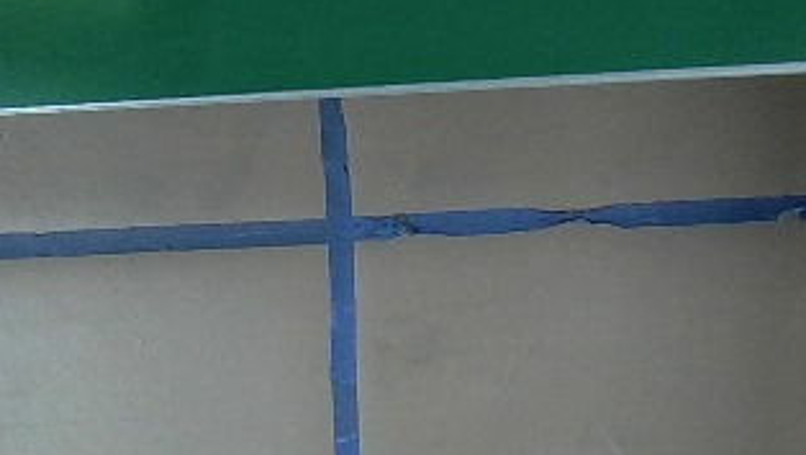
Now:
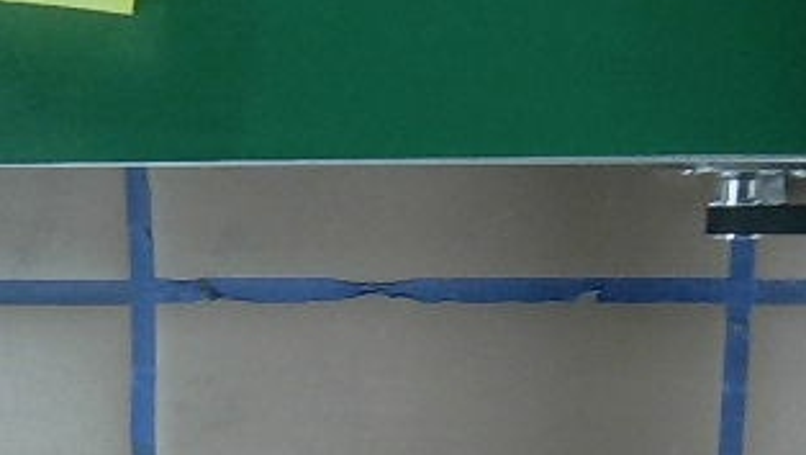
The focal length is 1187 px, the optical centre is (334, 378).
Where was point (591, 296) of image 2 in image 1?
[794, 214]
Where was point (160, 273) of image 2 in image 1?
[357, 211]
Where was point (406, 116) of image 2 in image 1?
[646, 29]
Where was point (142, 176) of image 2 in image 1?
[335, 112]
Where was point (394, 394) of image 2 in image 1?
[595, 322]
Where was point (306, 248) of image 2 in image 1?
[505, 177]
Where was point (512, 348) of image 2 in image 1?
[714, 269]
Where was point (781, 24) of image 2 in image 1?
out of view
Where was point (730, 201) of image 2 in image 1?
out of view
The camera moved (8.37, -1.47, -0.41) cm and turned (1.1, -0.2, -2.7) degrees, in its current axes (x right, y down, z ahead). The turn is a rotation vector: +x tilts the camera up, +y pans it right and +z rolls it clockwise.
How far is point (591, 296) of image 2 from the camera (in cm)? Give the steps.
Match in image 1: (794, 214)
Lens distortion: small
Without the rotation = (794, 214) rotated by (-1.1, 0.2, 2.7) degrees = (804, 259)
Parallax in x = 804 - 591 = 213 px
Pixels from centre = 804 - 334 = 470 px
Depth = (focal length * move right - pixels from centre * move ahead) / parallax = (1187 * 8.37 - 470 * (-0.41)) / 213 = (9935.19 - (-192.7)) / 213 = 10127.89 / 213 = 47.5 cm
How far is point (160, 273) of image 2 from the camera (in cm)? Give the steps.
Match in image 1: (357, 211)
Lens distortion: small
Without the rotation = (357, 211) rotated by (-1.1, 0.2, 2.7) degrees = (368, 236)
Parallax in x = 368 - 160 = 208 px
Pixels from centre = 368 - 334 = 34 px
Depth = (focal length * move right - pixels from centre * move ahead) / parallax = (1187 * 8.37 - 34 * (-0.41)) / 208 = (9935.19 - (-13.94)) / 208 = 9949.13 / 208 = 47.8 cm
